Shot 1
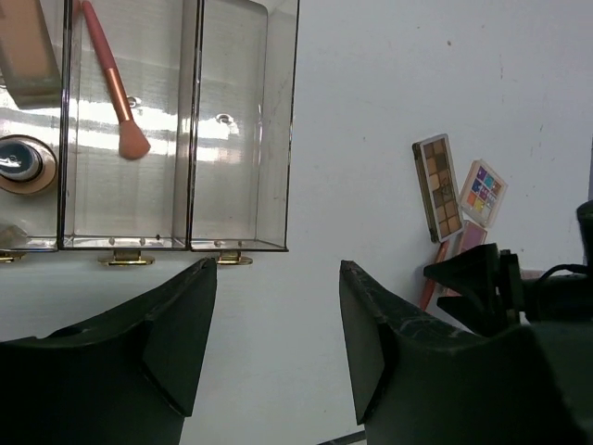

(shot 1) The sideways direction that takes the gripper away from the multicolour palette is left.
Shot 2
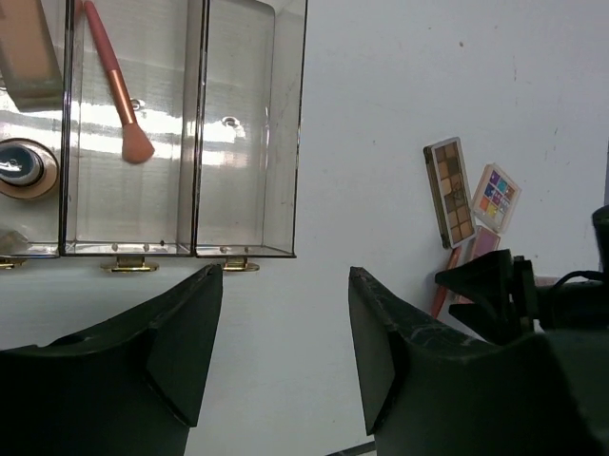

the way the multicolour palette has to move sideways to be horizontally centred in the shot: left.
